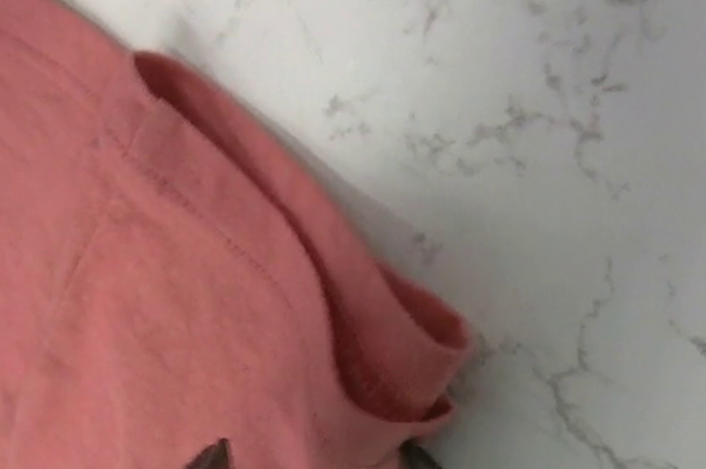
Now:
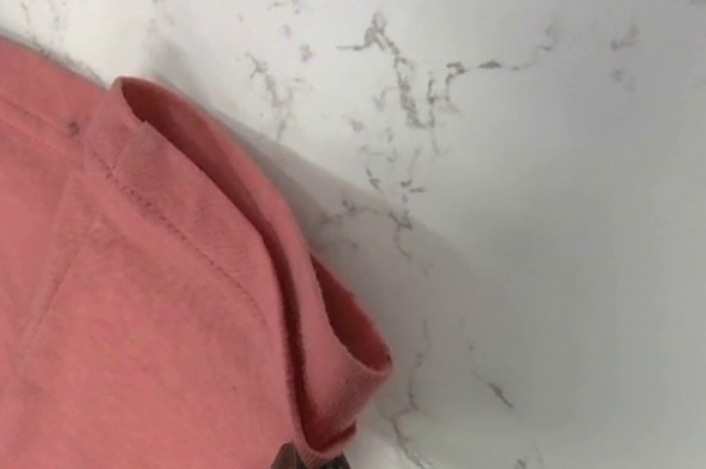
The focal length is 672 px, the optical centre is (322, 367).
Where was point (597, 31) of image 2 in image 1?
out of view
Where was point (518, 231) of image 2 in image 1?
out of view
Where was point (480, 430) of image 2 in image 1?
[674, 397]
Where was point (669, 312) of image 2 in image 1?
out of view
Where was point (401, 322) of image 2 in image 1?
[575, 261]
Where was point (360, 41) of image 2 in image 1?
out of view
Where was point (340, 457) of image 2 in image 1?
on the gripper
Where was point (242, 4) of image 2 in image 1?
out of view
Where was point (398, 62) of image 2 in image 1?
out of view
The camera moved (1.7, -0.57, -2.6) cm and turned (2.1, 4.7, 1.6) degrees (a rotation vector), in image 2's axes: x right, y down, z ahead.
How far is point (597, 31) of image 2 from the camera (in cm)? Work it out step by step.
In image 1: out of view, so can't triangulate
Depth ≈ 11.3 cm
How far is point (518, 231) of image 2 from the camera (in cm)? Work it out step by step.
In image 1: out of view, so can't triangulate
Depth ≈ 12.9 cm
